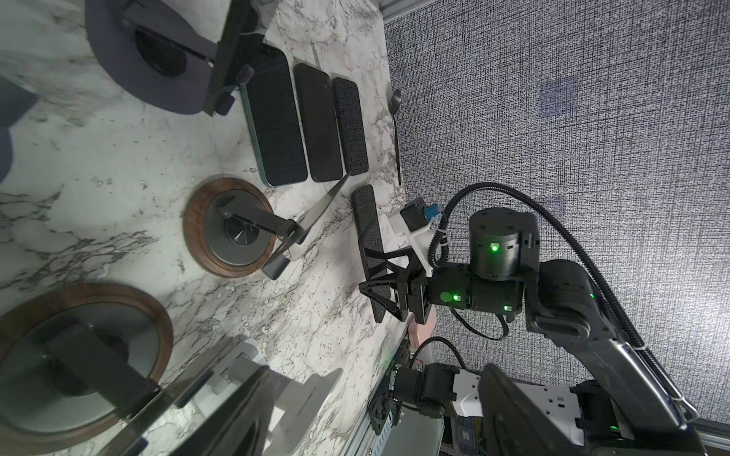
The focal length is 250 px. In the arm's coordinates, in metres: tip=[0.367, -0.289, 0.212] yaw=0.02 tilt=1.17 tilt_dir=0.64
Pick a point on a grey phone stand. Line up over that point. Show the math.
Grey phone stand: at (237, 227)
Spot straight below the gripper: (132, 325)
Offset right in the picture ≈ 0.071 m
Offset up in the picture ≈ 0.073 m
Picture right, in the arm's axes = (cos(yaw), sin(yaw)) = (cos(0.02), sin(0.02)) = (1.000, 0.020)
Picture up, in the arm's axes = (-sin(yaw), cos(yaw)) = (-0.020, 1.000)
Move = offset right × picture right + offset up × picture up = 0.071 × (1.000, 0.020) + 0.073 × (-0.020, 1.000) = (0.070, 0.074) m
Goal = tip + move = (0.367, -0.289) + (0.070, 0.074) = (0.437, -0.215) m
Length of the move = √(0.070² + 0.074²) = 0.102 m
Lined up before the move (within 0.02 m)? 0.102 ≥ 0.02, so no
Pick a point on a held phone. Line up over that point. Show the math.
Held phone: at (365, 213)
Spot straight below the gripper: (132, 325)
Offset right in the picture ≈ 0.329 m
Offset up in the picture ≈ 0.124 m
Picture right, in the arm's axes = (cos(yaw), sin(yaw)) = (cos(0.02), sin(0.02)) = (1.000, 0.020)
Picture up, in the arm's axes = (-sin(yaw), cos(yaw)) = (-0.020, 1.000)
Move = offset right × picture right + offset up × picture up = 0.329 × (1.000, 0.020) + 0.124 × (-0.020, 1.000) = (0.327, 0.131) m
Goal = tip + move = (0.367, -0.289) + (0.327, 0.131) = (0.694, -0.158) m
Length of the move = √(0.327² + 0.131²) = 0.352 m
Lined up before the move (within 0.02 m)? 0.352 ≥ 0.02, so no
